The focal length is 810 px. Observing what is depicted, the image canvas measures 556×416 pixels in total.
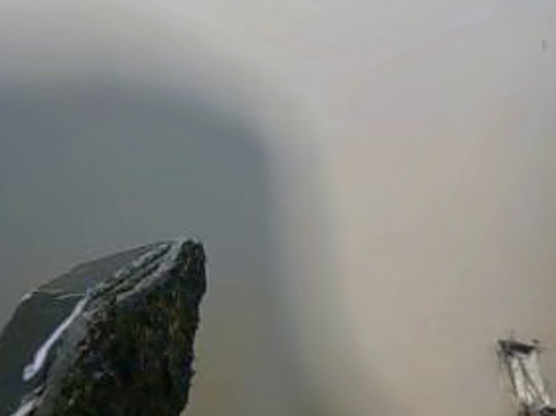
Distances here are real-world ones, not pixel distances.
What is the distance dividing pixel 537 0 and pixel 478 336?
237 millimetres

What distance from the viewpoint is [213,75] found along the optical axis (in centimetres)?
37.0

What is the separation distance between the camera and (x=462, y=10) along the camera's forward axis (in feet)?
1.124

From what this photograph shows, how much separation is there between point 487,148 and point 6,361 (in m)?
0.350

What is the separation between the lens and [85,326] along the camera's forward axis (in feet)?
0.255

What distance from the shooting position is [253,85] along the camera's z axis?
1.229ft

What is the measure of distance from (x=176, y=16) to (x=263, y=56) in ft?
0.138

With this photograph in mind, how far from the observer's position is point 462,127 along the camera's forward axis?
38.9 centimetres

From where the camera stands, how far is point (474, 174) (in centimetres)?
41.0

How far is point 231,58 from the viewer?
36.4 cm

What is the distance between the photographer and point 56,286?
8.8 cm

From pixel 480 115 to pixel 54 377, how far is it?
0.338 m

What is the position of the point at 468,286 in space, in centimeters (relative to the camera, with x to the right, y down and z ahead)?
(11.3, 4.7, 46.9)

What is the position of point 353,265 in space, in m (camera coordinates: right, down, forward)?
(0.043, 0.033, 0.458)

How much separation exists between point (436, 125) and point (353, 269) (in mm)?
110

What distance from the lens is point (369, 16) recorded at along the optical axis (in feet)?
1.139

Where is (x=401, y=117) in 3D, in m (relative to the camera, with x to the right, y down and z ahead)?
(0.060, -0.044, 0.386)
